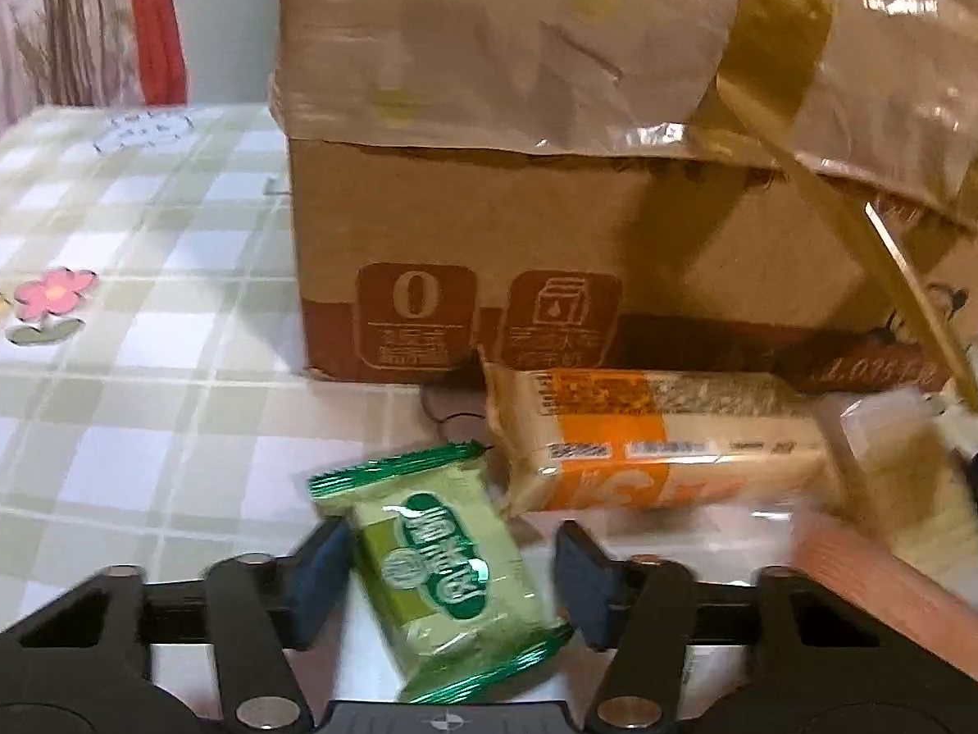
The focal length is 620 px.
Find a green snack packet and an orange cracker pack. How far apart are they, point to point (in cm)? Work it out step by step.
Green snack packet: at (457, 604), depth ≈ 13.4 cm
Orange cracker pack: at (584, 438), depth ≈ 16.6 cm
Difference across the image ≈ 5.0 cm
Depth difference = 16.6 − 13.4 = 3.2 cm
Straight-line distance = √(difference across the image² + depth difference²) = √(5.0² + 3.2²) = 5.9 cm
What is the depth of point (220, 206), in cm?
28.9
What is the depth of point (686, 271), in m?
0.175
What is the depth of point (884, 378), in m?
0.217
